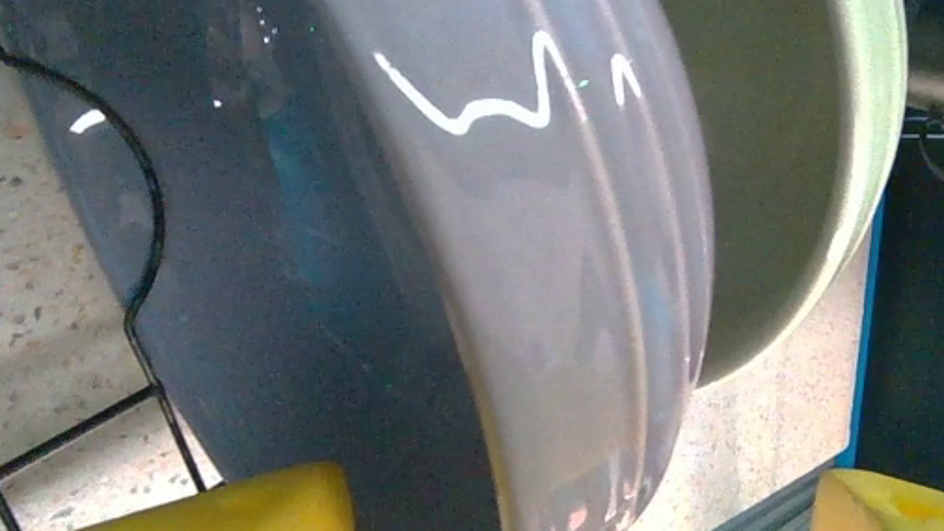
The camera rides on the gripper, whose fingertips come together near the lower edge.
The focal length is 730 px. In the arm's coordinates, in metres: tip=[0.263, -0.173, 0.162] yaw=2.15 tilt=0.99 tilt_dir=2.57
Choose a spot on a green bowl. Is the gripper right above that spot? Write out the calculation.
Green bowl: pixel (775, 73)
Where the gripper would land: (164, 354)
Error right in the picture ≈ 0.050 m
Error up in the picture ≈ 0.058 m
Picture right, in the arm's axes = (cos(yaw), sin(yaw)) = (cos(2.15), sin(2.15)) = (-0.547, 0.837)
Picture up, in the arm's axes = (-sin(yaw), cos(yaw)) = (-0.837, -0.547)
Move = error right × picture right + error up × picture up = 0.050 × (-0.547, 0.837) + 0.058 × (-0.837, -0.547) = (-0.076, 0.010) m
New position = tip + move = (0.263, -0.173) + (-0.076, 0.010) = (0.187, -0.163) m
Length of the move = √((-0.076)² + 0.010²) = 0.077 m
Lined up (within 0.02 m)? 0.077 ≥ 0.02, so no
